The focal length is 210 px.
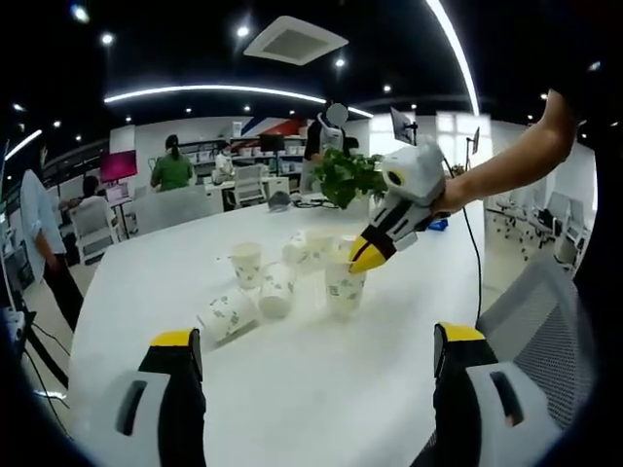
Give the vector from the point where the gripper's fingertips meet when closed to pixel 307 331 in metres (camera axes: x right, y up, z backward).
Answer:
(-0.013, -0.108, -0.184)

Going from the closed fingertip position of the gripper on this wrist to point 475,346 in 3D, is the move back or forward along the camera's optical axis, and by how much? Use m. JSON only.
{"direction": "back", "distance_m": 0.060}

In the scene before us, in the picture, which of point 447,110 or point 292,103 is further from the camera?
point 292,103

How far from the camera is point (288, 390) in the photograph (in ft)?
0.665

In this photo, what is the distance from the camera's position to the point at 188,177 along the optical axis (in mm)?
2028

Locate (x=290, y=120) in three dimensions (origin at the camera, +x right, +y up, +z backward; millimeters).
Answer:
(-835, 3661, -5870)

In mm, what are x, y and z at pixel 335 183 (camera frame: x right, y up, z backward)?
(76, 204, -812)

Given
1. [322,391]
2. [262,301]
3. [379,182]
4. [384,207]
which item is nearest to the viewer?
[322,391]

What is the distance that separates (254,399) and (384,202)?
33.2 centimetres

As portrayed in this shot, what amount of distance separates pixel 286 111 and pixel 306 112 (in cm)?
64.3

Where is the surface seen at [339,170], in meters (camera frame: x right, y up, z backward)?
(0.089, 0.248, -0.778)

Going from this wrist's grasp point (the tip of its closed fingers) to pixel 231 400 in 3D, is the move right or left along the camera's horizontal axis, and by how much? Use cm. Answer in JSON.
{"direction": "left", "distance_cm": 10.5}

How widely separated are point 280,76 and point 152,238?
4.128 m

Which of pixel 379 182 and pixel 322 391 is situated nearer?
pixel 322 391

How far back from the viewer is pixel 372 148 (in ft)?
18.732

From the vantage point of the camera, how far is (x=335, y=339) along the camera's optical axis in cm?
29.0

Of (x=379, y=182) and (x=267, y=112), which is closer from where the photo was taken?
(x=379, y=182)

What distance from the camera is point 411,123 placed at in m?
2.072

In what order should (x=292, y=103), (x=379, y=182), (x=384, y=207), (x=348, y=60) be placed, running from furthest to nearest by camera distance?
(x=292, y=103)
(x=348, y=60)
(x=379, y=182)
(x=384, y=207)

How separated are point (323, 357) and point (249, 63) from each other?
4.186 meters

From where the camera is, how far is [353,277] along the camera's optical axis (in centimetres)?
28.6

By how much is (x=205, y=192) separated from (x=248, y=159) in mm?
4600

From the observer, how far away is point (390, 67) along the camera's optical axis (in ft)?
9.270

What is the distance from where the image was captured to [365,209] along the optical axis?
89.4cm

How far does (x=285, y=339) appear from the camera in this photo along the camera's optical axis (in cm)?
29.1

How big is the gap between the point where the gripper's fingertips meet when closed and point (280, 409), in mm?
171

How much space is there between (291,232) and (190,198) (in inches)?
26.84
